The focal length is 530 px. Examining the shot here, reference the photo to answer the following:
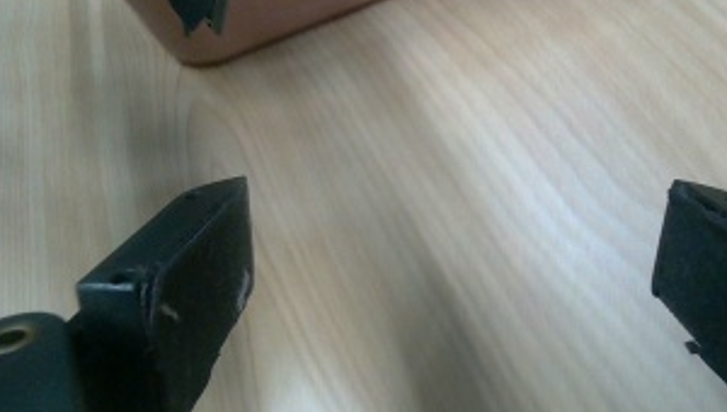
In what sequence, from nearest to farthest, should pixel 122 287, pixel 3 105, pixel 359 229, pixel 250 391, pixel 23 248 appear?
pixel 122 287 → pixel 250 391 → pixel 359 229 → pixel 23 248 → pixel 3 105

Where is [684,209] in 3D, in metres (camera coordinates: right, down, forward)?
(0.052, 0.001, 0.081)

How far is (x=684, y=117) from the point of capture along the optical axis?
0.180 m

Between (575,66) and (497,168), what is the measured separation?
0.189 ft

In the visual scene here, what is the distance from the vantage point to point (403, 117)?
0.682 ft

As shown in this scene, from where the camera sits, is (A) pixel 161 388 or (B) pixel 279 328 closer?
(A) pixel 161 388

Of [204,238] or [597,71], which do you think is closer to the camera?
[204,238]

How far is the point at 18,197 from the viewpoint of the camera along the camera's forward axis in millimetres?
228

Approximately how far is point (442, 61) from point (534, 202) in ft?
0.255

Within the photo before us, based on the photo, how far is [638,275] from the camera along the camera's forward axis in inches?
6.14

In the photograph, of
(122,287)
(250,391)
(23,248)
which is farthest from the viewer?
(23,248)

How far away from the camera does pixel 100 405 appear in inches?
2.69

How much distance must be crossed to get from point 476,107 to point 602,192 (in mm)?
58

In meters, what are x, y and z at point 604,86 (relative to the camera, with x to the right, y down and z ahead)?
(0.093, -0.046, 0.194)

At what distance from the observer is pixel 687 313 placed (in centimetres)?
8.4

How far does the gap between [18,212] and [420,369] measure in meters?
0.177

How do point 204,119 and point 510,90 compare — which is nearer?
point 510,90

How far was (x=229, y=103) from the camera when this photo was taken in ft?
0.765

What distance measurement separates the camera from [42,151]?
0.240 meters

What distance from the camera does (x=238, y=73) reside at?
0.242 m

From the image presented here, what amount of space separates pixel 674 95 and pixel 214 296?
0.182 metres

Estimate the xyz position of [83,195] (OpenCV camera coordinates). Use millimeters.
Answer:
(-114, -5, 222)

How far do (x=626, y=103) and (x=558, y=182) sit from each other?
45 millimetres
